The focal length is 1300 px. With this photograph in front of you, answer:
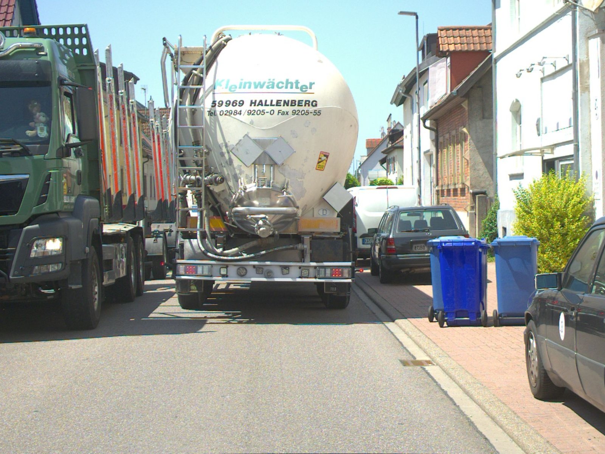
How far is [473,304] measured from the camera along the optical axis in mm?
15541

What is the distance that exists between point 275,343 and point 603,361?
7.02 metres

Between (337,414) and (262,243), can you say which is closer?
(337,414)

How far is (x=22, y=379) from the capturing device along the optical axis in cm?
1138

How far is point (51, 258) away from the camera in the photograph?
15.1 m

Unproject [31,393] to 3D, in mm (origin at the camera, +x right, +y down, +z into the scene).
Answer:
(-2187, 1332, 10491)

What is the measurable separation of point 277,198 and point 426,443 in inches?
323

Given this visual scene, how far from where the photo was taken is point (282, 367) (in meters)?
12.2

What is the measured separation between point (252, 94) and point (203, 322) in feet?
9.59

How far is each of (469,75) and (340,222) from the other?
2511 cm

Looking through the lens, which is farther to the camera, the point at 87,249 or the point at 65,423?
the point at 87,249

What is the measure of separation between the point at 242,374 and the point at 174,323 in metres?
5.07

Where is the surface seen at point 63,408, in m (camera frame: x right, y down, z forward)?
(-1.78, 1.34, 9.67)

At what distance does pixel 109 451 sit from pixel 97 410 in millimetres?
1535

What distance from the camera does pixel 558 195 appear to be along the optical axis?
2173cm

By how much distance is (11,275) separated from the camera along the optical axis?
50.1 feet

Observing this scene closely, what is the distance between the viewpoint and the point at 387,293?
21842 mm

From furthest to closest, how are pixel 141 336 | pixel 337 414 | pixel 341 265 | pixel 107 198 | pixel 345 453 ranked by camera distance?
pixel 107 198 > pixel 341 265 > pixel 141 336 > pixel 337 414 > pixel 345 453

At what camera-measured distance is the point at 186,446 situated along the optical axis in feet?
26.8

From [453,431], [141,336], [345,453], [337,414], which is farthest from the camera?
[141,336]

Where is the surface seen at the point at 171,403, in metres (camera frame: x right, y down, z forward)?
(-1.00, 1.34, 9.91)

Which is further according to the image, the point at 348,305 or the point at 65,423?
the point at 348,305

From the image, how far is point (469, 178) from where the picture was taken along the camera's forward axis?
1544 inches
